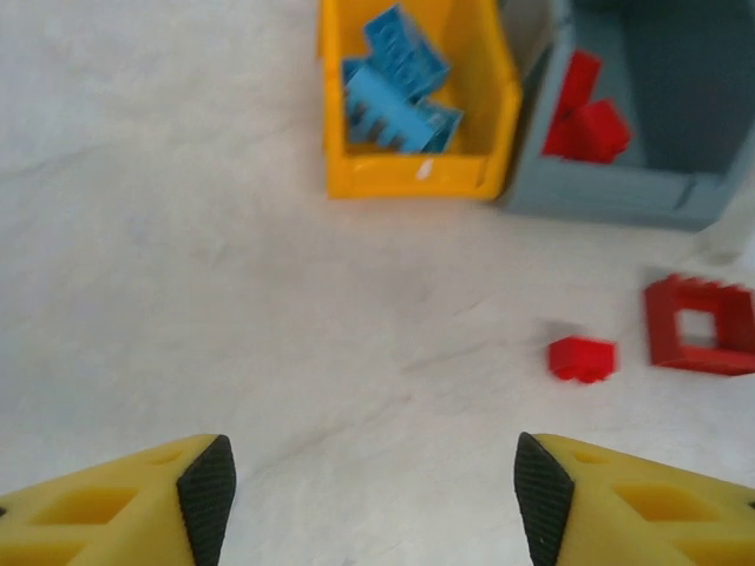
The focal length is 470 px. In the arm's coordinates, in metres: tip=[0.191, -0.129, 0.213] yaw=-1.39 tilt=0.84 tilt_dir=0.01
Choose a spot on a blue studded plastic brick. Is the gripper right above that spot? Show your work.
Blue studded plastic brick: pixel (383, 118)
Where the gripper would land: (312, 461)
Gap right in the picture: about 0.033 m
Gap up in the picture: about 0.205 m
Picture right, in the arm's axes = (cos(yaw), sin(yaw)) = (cos(-1.39), sin(-1.39)) = (0.180, -0.984)
Picture up, in the arm's axes = (-sin(yaw), cos(yaw)) = (0.984, 0.180)
Move = gap right * picture right + gap up * picture up = 0.033 * (0.180, -0.984) + 0.205 * (0.984, 0.180) = (0.208, 0.004) m
Goal = tip + move = (0.191, -0.129) + (0.208, 0.004) = (0.399, -0.125) m
Length of the move = sqrt(0.208^2 + 0.004^2) = 0.208 m
Lined up (within 0.02 m)? 0.208 >= 0.02, so no
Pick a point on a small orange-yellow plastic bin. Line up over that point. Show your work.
Small orange-yellow plastic bin: pixel (463, 28)
Where the gripper would land: (312, 461)
Gap right in the picture: about 0.097 m
Gap up in the picture: about 0.302 m
Picture right, in the arm's axes = (cos(yaw), sin(yaw)) = (cos(-1.39), sin(-1.39)) = (0.180, -0.984)
Picture up, in the arm's axes = (-sin(yaw), cos(yaw)) = (0.984, 0.180)
Move = gap right * picture right + gap up * picture up = 0.097 * (0.180, -0.984) + 0.302 * (0.984, 0.180) = (0.315, -0.041) m
Goal = tip + move = (0.191, -0.129) + (0.315, -0.041) = (0.506, -0.170) m
Length of the move = sqrt(0.315^2 + (-0.041)^2) = 0.318 m
Lined up to begin with (within 0.02 m)? 0.318 >= 0.02, so no
